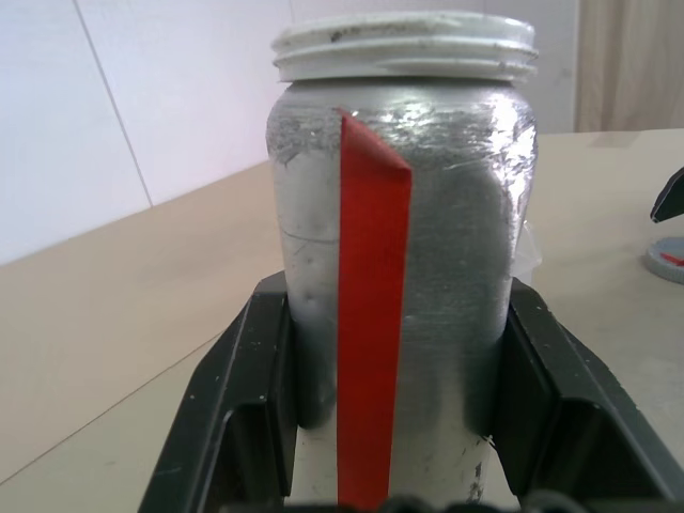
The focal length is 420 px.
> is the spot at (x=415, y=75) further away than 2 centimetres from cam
Yes.
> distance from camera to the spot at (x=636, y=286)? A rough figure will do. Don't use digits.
Twenty-seven centimetres.
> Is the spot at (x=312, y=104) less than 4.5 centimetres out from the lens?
No.
